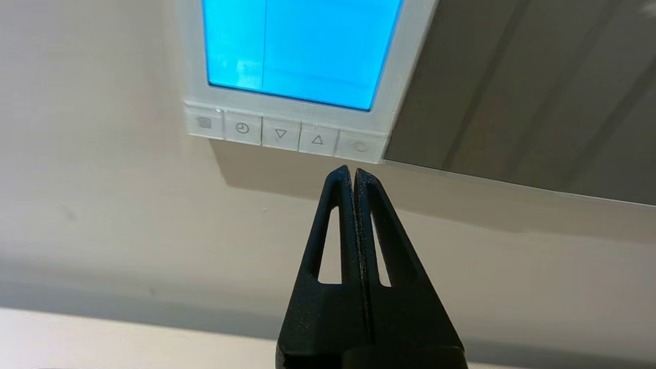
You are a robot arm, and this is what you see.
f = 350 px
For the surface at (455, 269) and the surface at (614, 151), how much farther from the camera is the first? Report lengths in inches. 3.4 in
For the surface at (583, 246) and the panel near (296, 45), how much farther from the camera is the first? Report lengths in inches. 3.5 in
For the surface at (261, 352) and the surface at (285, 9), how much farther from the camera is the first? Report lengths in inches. 5.5 in
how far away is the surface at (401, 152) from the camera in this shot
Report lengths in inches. 6.2 in
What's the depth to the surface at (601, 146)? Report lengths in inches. 5.9 in
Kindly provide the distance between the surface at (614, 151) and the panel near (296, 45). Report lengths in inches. 5.6 in
